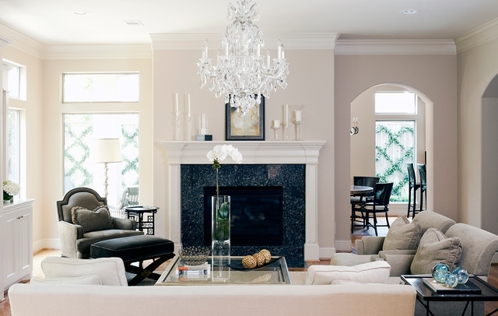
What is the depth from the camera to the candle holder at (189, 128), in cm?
667.2
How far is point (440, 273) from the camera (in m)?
2.979
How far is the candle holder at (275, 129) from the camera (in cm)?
668.0
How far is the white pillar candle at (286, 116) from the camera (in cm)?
669.1
